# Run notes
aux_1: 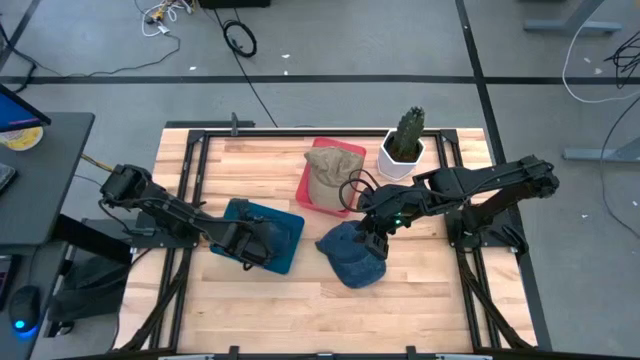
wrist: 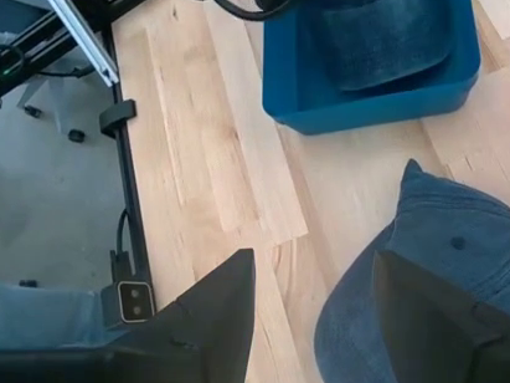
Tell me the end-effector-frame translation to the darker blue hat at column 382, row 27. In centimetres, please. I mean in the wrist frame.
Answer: About 8.3 cm to the right, 7.2 cm up and 30.3 cm forward.
